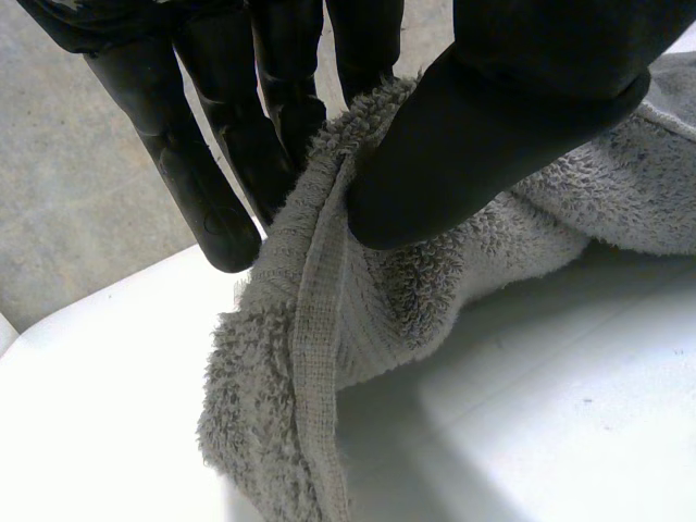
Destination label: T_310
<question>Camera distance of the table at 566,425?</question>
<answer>155 millimeters.</answer>
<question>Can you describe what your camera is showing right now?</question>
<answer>Black robotic fingers are at a grey, fluffy towel-like cloth on a white surface, with a grey concrete-looking floor beyond it.</answer>
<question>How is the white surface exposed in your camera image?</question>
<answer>Very bright, partly overexposed</answer>
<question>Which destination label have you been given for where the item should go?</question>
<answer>T_310</answer>
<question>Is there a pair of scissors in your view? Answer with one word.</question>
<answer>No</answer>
